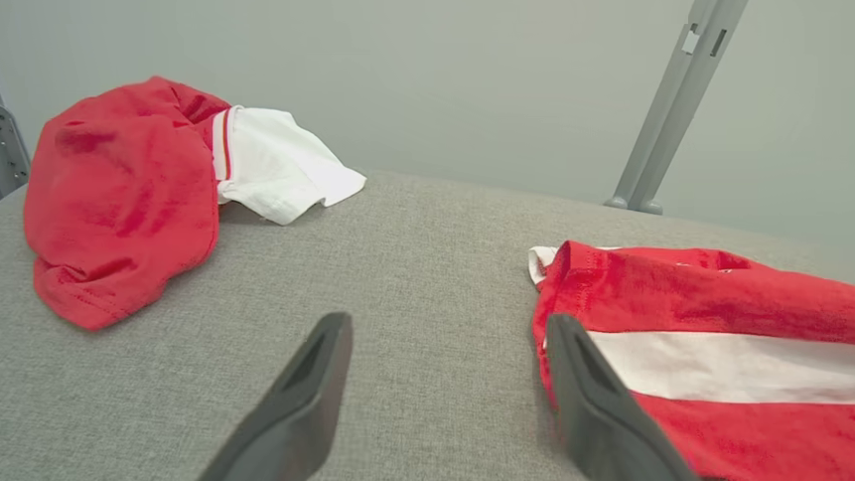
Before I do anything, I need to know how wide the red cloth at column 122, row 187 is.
about 0.122 metres
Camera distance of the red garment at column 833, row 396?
about 0.220 metres
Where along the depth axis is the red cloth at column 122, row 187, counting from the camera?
about 0.280 metres
